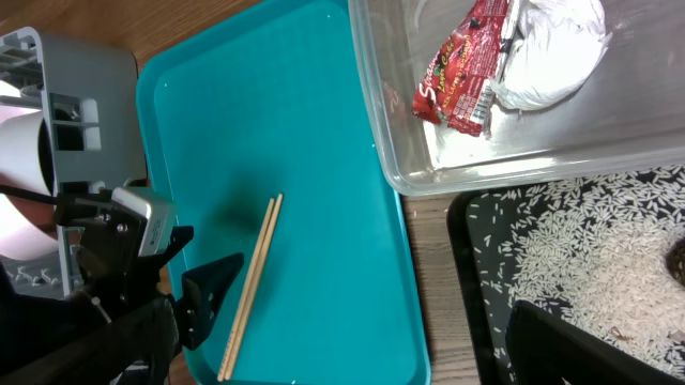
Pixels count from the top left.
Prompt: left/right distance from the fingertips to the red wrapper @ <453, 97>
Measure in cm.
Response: 8.8 cm to the right

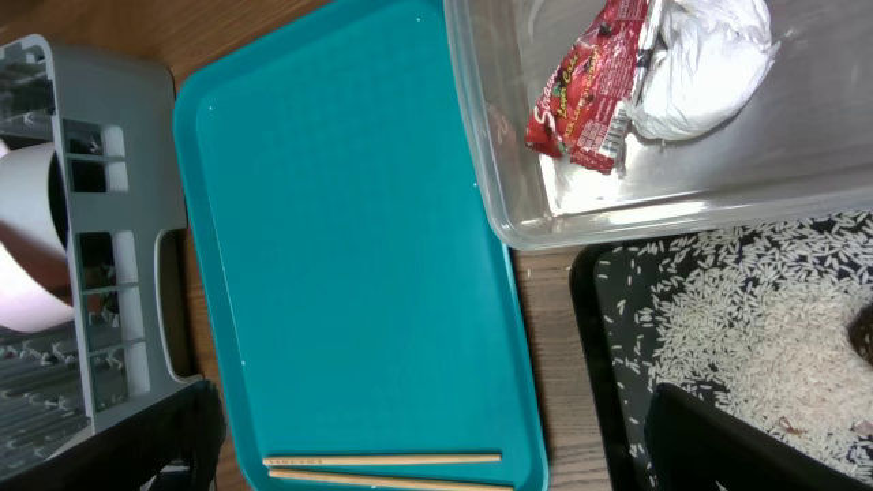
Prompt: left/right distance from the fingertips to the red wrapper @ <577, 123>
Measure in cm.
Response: 8.8 cm to the right

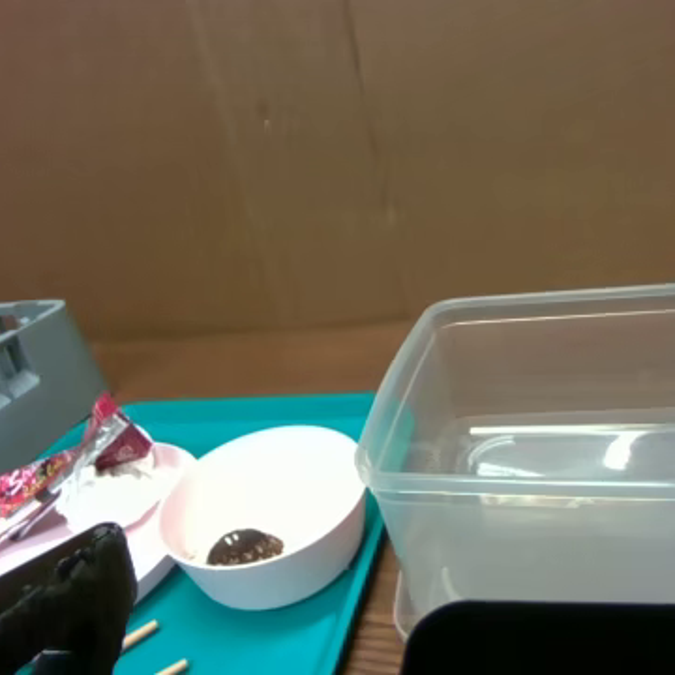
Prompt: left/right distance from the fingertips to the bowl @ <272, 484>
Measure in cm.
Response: 9.5 cm to the left

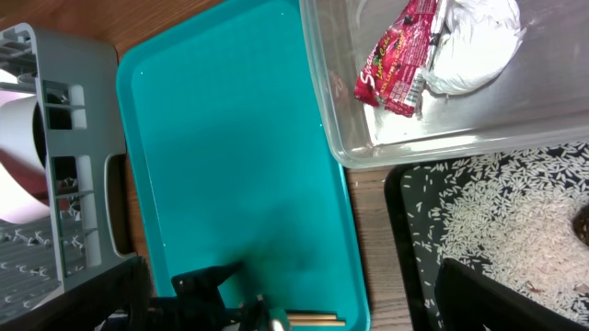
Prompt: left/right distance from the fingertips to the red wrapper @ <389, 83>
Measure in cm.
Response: 8.8 cm to the right

